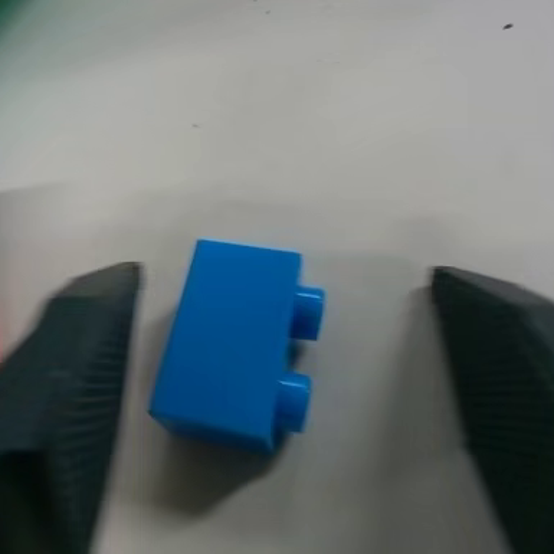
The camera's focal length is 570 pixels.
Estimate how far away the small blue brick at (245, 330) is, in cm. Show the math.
Real size ≈ 3.5 cm
Edge pixels: (222, 440), (263, 247)
Apparent size = sqrt((263 - 222)^2 + (440 - 247)^2) = 197 px
Depth = focal length * real size / apparent size = 570 * 3.5 / 197 = 10.1 cm
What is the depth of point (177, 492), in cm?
9.9
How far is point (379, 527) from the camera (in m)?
0.090
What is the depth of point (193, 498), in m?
0.098
